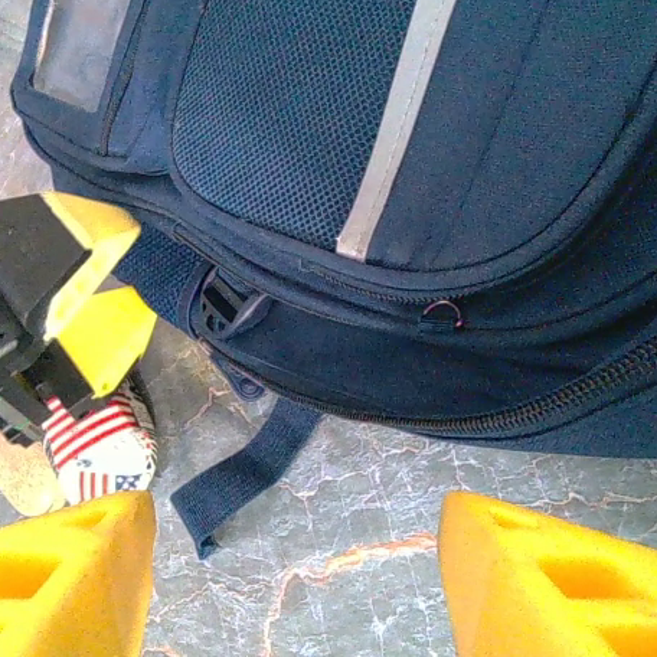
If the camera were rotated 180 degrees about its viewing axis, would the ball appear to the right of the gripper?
yes
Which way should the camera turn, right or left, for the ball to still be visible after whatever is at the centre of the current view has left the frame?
left
